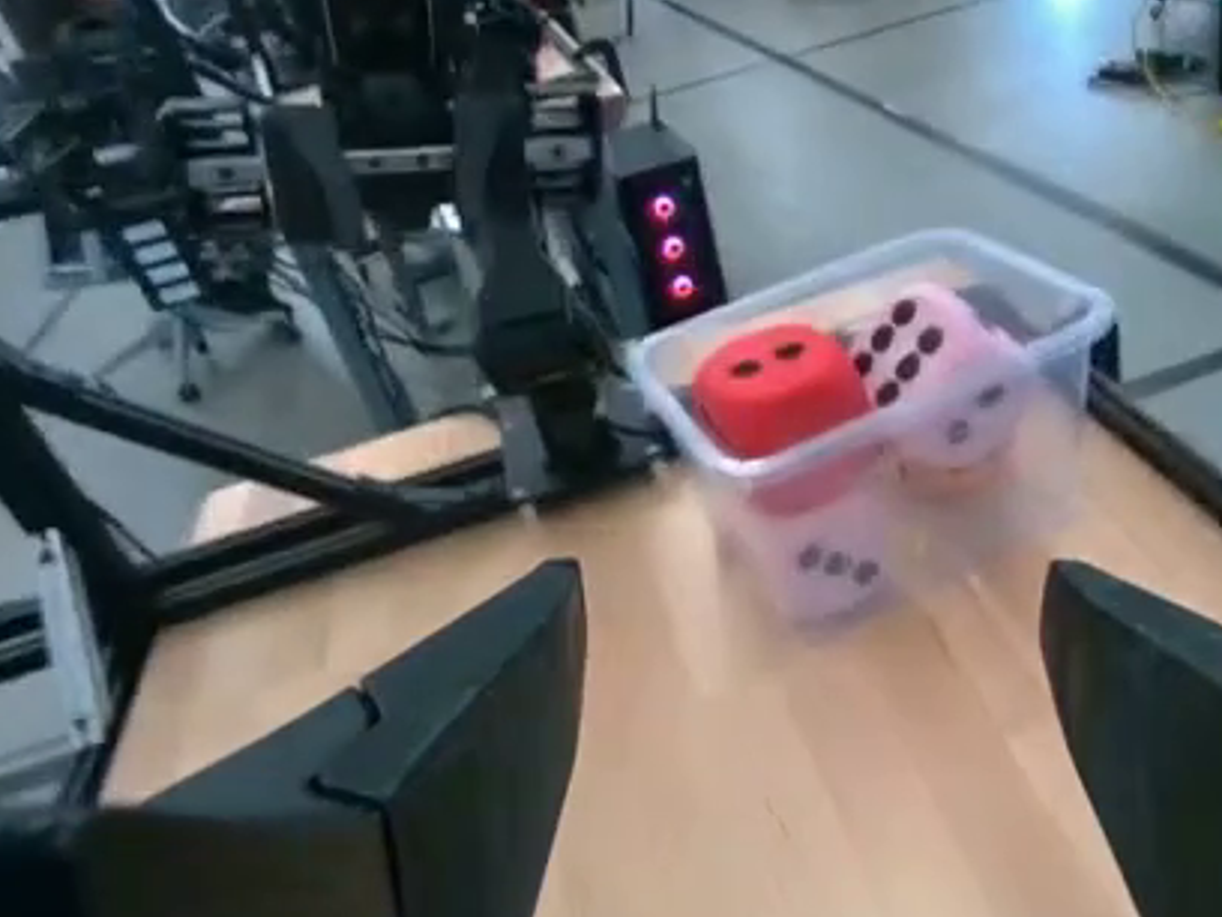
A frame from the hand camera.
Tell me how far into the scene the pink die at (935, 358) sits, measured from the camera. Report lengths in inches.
The depth is 21.0 in.
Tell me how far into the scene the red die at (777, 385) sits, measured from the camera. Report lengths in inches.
The depth is 20.5 in.
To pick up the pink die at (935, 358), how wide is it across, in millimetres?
Approximately 78 mm.
